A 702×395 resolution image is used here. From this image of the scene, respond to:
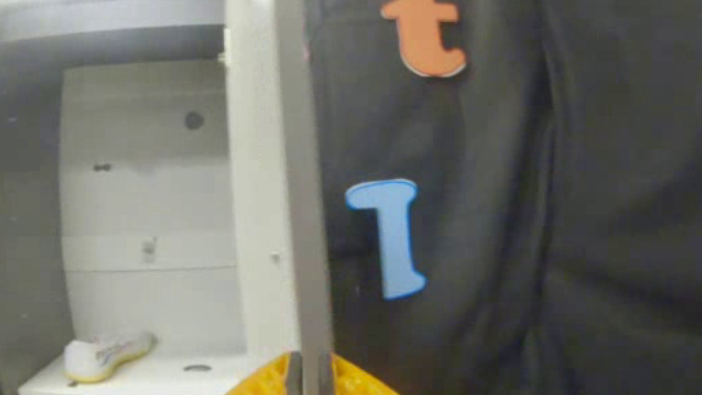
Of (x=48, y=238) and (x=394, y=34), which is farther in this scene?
(x=394, y=34)

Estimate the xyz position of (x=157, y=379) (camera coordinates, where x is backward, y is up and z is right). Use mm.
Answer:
(-500, -276, -245)

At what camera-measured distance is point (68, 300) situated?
616 millimetres

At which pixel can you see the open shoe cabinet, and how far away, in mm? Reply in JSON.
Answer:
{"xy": [27, 216], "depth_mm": 516}

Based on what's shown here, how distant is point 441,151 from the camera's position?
0.830 metres

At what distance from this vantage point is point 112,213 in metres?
0.650

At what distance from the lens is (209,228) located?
0.683 meters

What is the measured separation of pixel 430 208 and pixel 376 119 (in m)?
0.215

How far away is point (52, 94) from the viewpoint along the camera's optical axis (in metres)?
0.594

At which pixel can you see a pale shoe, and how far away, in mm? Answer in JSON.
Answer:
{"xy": [107, 357], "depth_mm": 487}

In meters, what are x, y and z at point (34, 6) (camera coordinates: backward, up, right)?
(-0.440, 0.295, -0.423)

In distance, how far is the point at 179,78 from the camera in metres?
0.673

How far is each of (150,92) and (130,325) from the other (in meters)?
0.445

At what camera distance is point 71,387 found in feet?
1.433

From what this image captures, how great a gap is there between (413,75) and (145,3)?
510 mm

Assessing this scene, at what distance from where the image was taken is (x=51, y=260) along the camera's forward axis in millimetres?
576

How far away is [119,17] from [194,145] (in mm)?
267
